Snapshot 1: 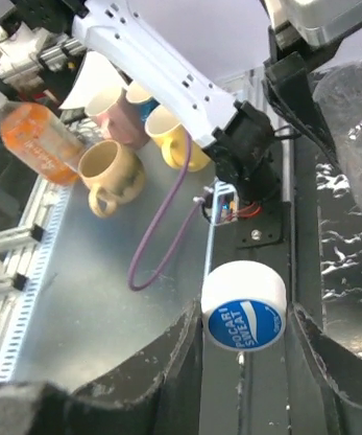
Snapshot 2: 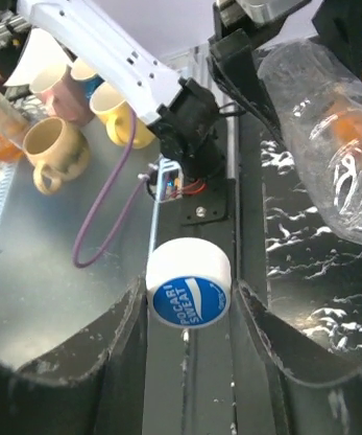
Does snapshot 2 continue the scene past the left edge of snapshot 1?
no

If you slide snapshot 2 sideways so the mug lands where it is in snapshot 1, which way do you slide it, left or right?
right

